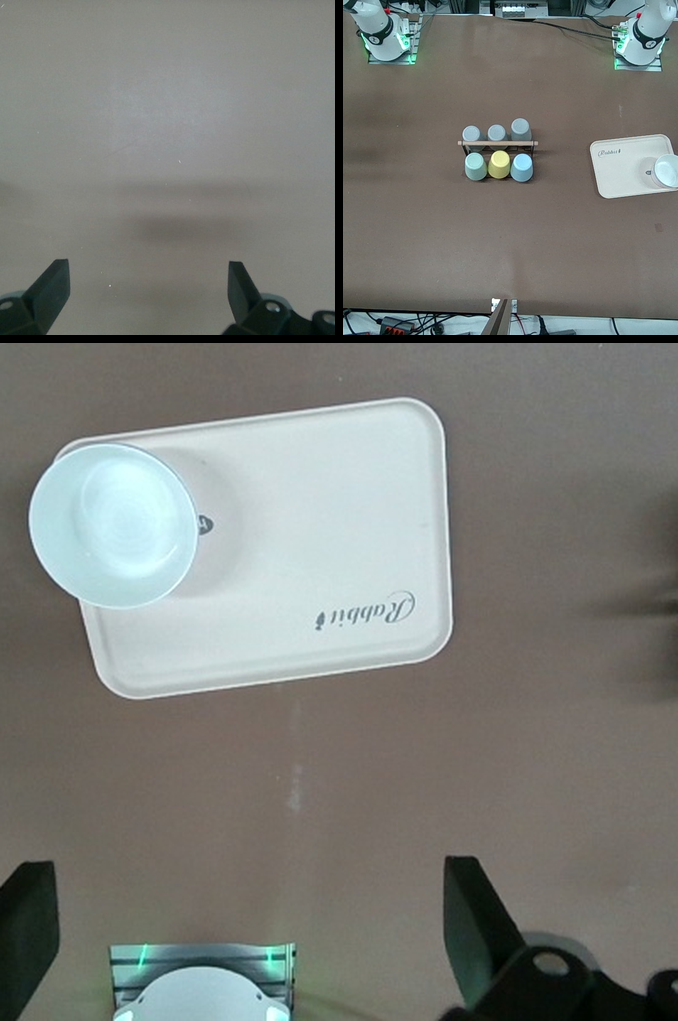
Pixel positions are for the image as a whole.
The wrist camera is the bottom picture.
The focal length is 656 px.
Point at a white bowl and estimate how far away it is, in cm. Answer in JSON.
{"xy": [113, 524], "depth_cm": 50.6}
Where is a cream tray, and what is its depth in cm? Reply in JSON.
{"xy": [309, 534], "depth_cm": 53.4}
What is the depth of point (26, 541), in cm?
52.3
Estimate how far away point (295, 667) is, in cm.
57.3
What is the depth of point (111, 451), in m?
0.46
